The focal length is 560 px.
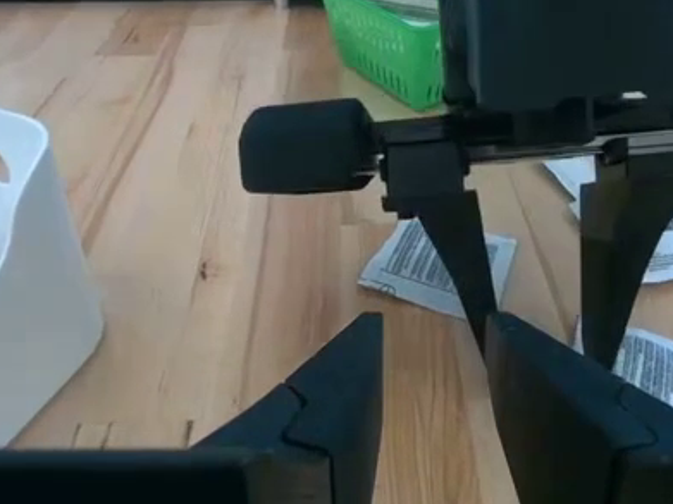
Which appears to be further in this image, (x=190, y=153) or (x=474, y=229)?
(x=190, y=153)

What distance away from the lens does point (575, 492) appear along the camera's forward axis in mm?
67

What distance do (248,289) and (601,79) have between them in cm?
16.7

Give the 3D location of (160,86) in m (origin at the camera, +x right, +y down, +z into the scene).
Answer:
(-0.114, -0.109, 0.375)

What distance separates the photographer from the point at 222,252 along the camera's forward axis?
257 mm

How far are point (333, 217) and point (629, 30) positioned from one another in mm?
179

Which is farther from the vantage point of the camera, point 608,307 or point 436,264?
point 436,264

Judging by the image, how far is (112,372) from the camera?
8.37 inches

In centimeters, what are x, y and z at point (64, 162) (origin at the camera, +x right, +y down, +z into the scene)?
(-14.7, -4.9, 31.5)

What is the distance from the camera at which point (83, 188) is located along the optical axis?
0.974ft

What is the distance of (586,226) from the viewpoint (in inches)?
7.62

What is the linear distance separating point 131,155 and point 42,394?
0.156 m

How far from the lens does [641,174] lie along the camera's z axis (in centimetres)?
16.2

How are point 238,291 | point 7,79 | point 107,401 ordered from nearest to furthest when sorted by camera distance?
point 107,401 < point 238,291 < point 7,79

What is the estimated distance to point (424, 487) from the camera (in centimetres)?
17.3

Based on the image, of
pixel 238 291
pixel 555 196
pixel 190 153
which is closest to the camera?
pixel 238 291

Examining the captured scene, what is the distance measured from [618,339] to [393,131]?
0.349ft

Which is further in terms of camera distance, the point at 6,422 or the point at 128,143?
the point at 128,143

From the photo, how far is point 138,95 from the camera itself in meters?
0.366

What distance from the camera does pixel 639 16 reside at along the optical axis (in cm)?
10.2

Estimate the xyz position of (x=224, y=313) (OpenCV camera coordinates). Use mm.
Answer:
(-44, 25, 230)

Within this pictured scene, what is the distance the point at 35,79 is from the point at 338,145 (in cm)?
30.0

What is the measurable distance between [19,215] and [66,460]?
0.493 feet
